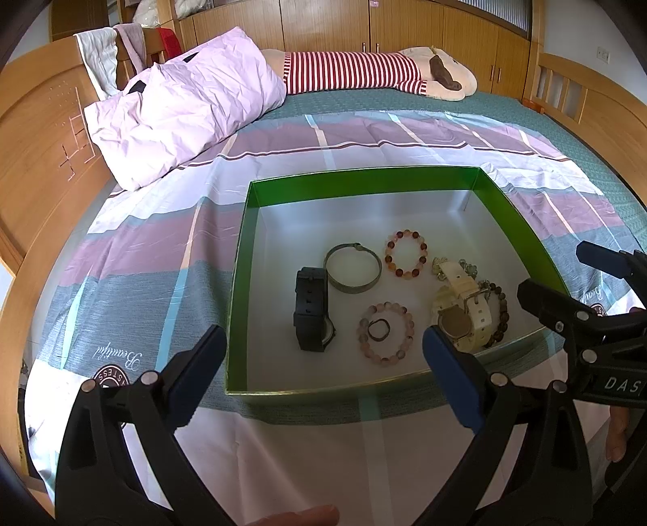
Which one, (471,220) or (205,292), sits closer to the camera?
(205,292)

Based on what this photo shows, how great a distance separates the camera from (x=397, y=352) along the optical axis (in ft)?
0.633

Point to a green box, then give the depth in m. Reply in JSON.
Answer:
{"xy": [364, 183], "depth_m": 0.254}

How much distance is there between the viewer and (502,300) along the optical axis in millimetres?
207

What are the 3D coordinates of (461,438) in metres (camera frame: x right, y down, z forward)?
(0.111, 0.146, 0.137)

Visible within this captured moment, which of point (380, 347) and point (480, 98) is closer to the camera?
point (380, 347)

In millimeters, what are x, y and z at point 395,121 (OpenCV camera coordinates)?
(169, -319, 506)

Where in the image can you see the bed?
(525,105)

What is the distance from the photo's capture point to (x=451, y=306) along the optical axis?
19.7 centimetres

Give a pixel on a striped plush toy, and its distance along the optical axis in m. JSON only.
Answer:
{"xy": [352, 75], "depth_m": 0.713}

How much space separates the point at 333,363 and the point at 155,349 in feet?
0.592

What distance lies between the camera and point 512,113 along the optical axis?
0.703 metres

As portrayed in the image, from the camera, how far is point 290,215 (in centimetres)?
27.7

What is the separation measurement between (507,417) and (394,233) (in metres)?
0.247

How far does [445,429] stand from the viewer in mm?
145

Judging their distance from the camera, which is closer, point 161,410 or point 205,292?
point 161,410

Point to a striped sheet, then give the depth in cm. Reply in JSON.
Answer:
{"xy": [153, 251], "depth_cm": 28.8}

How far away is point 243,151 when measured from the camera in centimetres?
44.9

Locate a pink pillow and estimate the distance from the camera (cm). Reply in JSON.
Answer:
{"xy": [181, 109], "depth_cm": 39.6}

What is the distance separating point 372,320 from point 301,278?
3.32 inches

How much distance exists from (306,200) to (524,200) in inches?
13.91

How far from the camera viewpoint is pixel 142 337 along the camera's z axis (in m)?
0.208
